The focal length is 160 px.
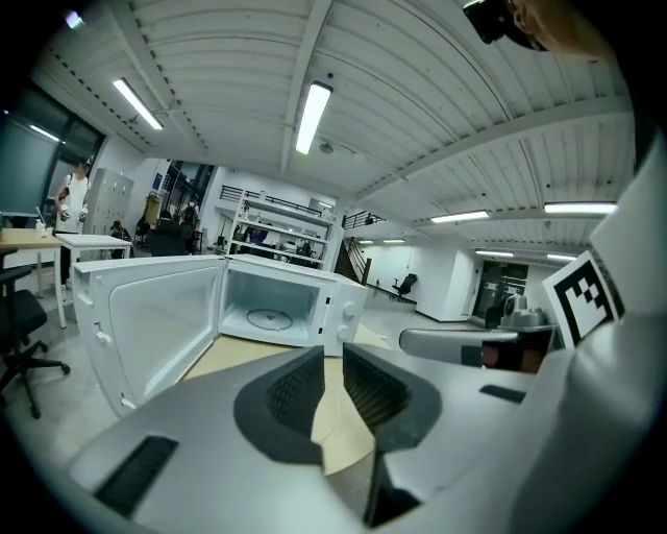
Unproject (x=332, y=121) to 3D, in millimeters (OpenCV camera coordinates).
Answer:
(7, -1981, 1699)

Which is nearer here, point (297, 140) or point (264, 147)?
point (297, 140)

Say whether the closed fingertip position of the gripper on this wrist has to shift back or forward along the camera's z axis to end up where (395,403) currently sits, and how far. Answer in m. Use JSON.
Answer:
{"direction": "back", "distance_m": 0.053}

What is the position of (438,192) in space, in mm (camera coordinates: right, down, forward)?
(2159, -1510, 2685)

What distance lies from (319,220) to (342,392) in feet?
10.58

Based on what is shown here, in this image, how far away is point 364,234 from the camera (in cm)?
539.9

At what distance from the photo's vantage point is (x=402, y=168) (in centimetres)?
240.4

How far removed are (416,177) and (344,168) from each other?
1.40m

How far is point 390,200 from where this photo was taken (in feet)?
12.05

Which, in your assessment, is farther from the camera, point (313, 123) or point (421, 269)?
point (421, 269)

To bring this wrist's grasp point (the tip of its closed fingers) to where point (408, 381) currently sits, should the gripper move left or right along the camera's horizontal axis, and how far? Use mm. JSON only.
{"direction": "right", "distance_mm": 25}

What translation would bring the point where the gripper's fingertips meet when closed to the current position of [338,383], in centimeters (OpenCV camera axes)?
(0.7, 26.3, 25.6)

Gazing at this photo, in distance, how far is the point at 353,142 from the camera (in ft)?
6.77

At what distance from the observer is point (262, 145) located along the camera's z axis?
94.82 inches

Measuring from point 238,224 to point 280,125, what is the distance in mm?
2023

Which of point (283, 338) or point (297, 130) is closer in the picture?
point (283, 338)

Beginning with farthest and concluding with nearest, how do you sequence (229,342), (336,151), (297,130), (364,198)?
(364,198) > (336,151) > (297,130) > (229,342)

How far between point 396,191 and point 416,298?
12.243 ft

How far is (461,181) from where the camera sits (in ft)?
6.89

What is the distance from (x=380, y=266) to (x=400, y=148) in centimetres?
428.0

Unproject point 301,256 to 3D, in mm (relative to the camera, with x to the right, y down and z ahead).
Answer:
(-653, -216, 3293)

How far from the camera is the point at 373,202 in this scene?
4010mm

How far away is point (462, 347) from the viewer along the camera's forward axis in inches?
3.56

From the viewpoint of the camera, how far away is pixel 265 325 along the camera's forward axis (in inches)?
19.74

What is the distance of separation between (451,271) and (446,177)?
120.15 inches

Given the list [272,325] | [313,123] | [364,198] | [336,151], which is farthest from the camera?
[364,198]

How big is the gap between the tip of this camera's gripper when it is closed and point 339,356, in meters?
0.47
